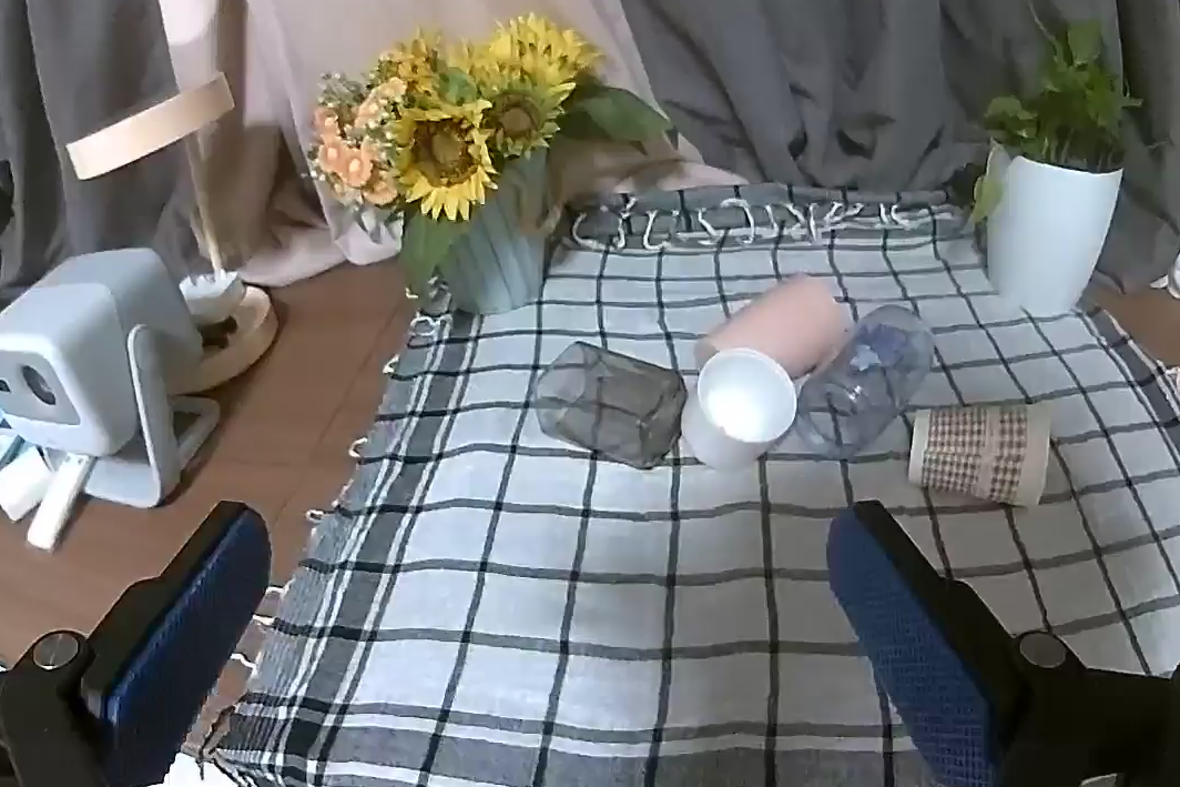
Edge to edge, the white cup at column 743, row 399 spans 8 centimetres.
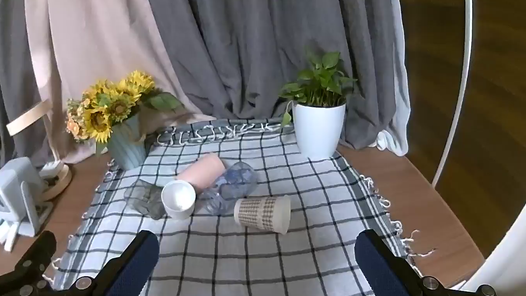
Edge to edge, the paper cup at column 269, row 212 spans 6 centimetres.
